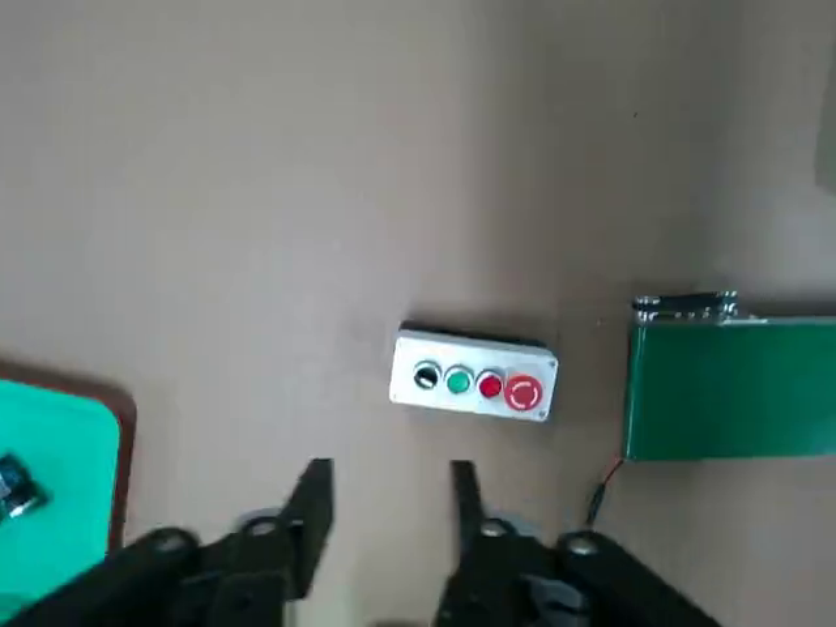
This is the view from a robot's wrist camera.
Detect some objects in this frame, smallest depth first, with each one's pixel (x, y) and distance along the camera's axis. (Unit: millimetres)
small black object: [426, 378]; 514 mm
white button control box: [455, 372]; 517 mm
green tray: [754, 387]; 530 mm
small black object: [717, 305]; 539 mm
green tray: [68, 444]; 610 mm
small black object: [598, 494]; 627 mm

